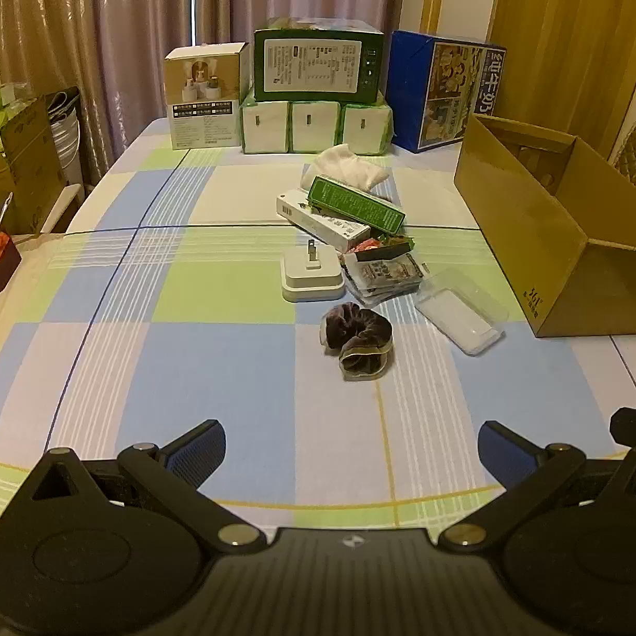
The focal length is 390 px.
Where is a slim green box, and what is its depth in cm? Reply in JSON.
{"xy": [326, 193], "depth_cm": 42.9}
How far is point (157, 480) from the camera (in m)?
0.075
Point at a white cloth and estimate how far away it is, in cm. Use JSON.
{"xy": [335, 162], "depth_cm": 47.8}
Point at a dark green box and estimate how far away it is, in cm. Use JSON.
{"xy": [303, 59], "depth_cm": 49.1}
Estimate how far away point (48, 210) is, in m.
0.994
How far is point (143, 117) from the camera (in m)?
1.320
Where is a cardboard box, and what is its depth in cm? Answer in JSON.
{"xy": [589, 256], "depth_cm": 30.0}
